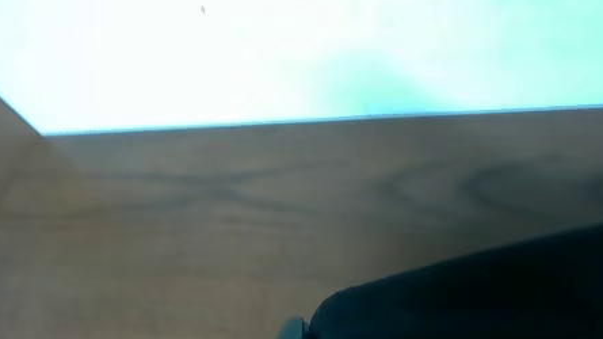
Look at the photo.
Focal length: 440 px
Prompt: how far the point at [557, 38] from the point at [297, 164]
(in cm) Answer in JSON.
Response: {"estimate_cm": 29.2}

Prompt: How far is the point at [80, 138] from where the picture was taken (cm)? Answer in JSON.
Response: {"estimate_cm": 64.9}

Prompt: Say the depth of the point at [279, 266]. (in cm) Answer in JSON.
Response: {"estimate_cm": 44.3}

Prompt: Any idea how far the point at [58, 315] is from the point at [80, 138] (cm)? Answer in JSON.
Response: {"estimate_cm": 27.2}

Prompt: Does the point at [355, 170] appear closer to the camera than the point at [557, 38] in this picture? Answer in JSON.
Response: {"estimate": false}

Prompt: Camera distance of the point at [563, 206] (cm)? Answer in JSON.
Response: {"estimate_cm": 40.3}

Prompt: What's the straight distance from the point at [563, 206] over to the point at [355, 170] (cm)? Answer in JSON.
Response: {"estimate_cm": 20.9}

